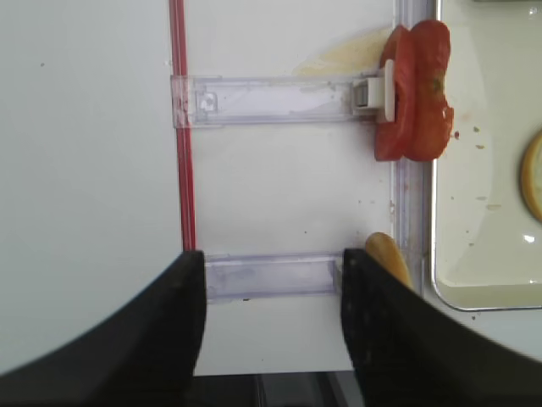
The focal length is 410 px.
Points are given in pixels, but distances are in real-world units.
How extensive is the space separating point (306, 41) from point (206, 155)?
0.372ft

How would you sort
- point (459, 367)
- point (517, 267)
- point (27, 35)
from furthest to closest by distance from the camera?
point (517, 267) → point (27, 35) → point (459, 367)

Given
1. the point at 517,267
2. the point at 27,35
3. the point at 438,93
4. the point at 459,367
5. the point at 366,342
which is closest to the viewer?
the point at 459,367

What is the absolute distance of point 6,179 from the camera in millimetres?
316

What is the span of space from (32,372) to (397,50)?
261 millimetres

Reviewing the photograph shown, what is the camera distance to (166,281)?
9.5cm

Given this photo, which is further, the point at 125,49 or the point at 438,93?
the point at 125,49

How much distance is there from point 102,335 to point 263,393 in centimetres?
31.8

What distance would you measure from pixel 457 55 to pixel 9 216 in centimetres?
36.0

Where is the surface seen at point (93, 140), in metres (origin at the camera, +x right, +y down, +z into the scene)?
(-0.134, -0.033, 0.314)

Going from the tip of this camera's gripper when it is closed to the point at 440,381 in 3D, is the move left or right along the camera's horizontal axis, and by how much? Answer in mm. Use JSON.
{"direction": "right", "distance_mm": 22}

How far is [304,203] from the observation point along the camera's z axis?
1.067ft

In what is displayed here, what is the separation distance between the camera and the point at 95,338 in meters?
0.073

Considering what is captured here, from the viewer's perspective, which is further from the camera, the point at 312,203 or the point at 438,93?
the point at 312,203

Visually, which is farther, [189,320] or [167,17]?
[167,17]

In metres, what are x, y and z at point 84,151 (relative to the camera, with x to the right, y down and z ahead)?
(-0.141, -0.025, 0.315)

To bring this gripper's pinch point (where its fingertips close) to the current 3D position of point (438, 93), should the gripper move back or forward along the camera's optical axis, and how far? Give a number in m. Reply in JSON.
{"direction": "forward", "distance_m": 0.139}

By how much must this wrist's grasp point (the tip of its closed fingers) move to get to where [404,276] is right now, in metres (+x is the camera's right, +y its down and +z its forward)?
(0.077, 0.026, 0.124)

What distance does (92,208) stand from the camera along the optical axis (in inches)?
12.61

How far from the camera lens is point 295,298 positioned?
1.100 feet

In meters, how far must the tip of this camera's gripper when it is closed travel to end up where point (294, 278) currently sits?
0.217

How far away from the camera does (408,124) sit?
0.265 meters

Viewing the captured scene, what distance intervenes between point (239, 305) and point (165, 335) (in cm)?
26.3

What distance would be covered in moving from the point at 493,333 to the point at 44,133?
0.388 meters

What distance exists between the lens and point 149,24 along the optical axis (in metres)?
0.303

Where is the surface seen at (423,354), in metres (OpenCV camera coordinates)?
(0.024, 0.027, 0.066)

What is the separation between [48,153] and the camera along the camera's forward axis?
314mm
